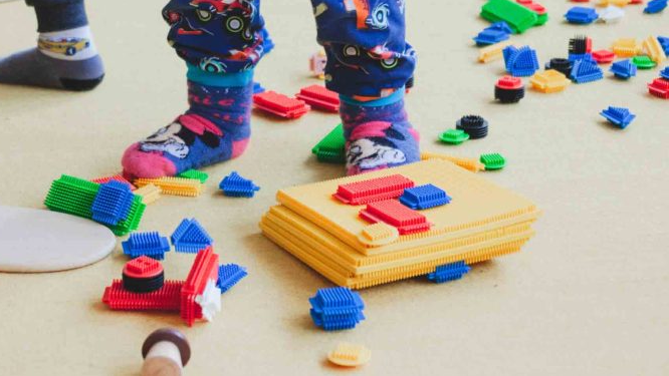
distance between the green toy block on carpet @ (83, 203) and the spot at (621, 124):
0.49 metres.
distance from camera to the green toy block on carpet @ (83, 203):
1.52 metres.
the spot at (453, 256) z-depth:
1.41 metres.
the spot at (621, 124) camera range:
1.65 metres.
